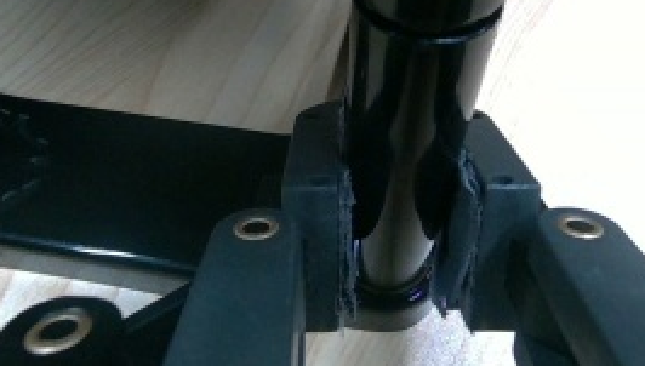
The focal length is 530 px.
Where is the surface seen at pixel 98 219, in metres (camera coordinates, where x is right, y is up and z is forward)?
(-0.042, -0.007, 0.103)

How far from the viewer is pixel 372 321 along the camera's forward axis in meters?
0.102

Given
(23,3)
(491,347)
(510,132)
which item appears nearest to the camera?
(491,347)

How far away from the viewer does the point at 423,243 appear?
0.090m

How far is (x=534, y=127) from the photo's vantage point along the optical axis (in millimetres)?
140

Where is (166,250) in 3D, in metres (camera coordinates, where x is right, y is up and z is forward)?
(-0.028, -0.012, 0.098)

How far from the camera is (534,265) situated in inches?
2.95

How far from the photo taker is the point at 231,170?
10.8cm

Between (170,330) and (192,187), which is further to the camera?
(192,187)

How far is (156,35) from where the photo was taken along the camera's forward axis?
0.536ft

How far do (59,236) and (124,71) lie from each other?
0.229 feet

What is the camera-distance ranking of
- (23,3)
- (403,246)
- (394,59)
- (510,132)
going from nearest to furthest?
(394,59)
(403,246)
(510,132)
(23,3)

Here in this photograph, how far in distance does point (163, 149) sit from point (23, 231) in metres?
0.030

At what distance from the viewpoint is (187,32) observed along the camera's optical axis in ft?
0.536

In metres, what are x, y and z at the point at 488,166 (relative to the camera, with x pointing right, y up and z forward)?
(0.026, 0.003, 0.082)

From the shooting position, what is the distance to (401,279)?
94 mm

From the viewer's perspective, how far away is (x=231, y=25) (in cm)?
16.5

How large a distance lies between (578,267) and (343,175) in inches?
1.40

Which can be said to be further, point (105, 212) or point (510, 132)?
point (510, 132)

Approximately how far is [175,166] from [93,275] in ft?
0.084

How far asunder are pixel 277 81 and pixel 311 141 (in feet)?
0.221

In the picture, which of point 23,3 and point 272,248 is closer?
point 272,248

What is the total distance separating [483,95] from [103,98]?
10.7 centimetres
